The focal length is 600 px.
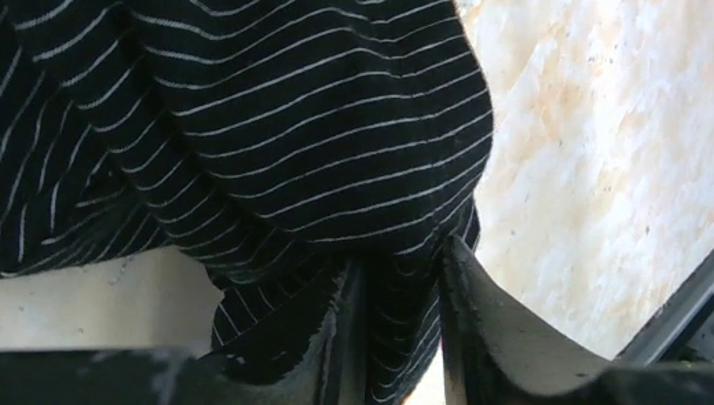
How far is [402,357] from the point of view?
13.9 centimetres

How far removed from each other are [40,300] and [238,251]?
51 millimetres

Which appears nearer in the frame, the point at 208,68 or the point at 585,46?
the point at 208,68

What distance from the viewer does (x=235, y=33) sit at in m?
0.129

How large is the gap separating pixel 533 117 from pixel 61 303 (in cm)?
19.7

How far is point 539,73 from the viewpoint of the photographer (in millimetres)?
256

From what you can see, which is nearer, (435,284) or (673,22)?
(435,284)

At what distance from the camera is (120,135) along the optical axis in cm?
12.4

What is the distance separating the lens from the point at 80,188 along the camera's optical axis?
0.132 m

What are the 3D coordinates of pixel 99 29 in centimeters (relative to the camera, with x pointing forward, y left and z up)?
(11.8, 5.0, 3.4)

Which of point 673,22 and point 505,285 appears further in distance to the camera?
point 673,22

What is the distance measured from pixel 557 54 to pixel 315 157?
0.176 meters

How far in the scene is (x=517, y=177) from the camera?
26.6 centimetres

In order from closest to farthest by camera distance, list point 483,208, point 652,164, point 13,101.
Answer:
1. point 13,101
2. point 483,208
3. point 652,164

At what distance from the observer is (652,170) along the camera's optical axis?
1.188 feet

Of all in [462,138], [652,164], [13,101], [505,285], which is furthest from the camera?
[652,164]

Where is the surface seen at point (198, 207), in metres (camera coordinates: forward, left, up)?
(0.135, 0.035, -0.001)

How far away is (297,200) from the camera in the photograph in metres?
0.129

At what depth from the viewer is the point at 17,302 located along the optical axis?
0.480ft

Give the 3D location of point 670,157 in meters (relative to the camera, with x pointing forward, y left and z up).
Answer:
(0.374, -0.207, 0.029)

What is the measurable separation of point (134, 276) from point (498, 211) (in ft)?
0.521
